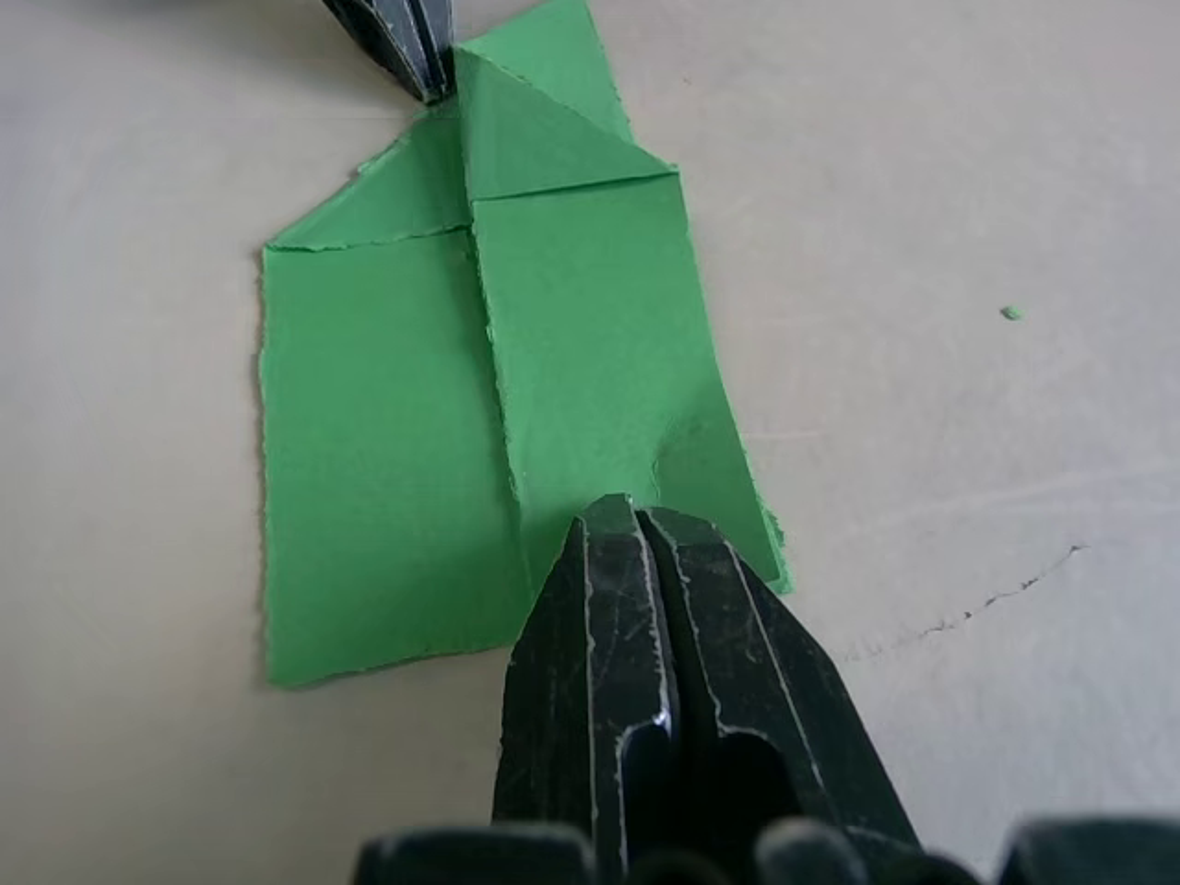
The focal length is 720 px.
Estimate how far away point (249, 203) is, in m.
0.129
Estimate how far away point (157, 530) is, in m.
0.101
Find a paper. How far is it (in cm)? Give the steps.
Position in the image: (456, 401)
Edges: (263, 378), (699, 286)
Apparent size = sqrt((699 - 263)**2 + (378 - 286)**2) = 446 px
Physical size ~ 7.3 cm
Depth = focal length * physical size / apparent size = 720 * 7.3 / 446 = 11.8 cm
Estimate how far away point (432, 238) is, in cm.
12.8
